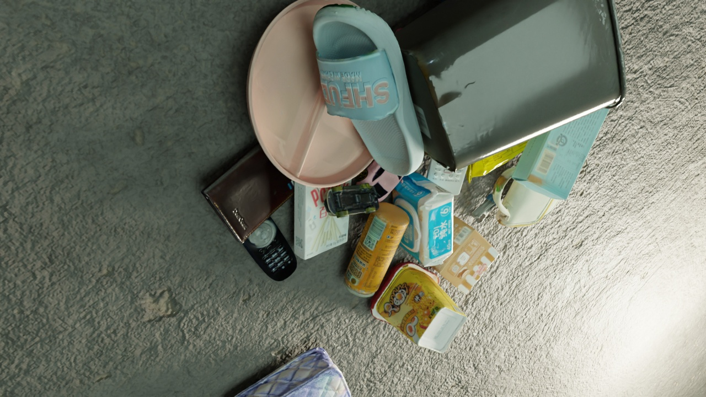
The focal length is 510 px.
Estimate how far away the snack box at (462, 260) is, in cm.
86.7
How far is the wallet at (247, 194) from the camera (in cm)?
64.6
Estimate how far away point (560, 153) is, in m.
0.74
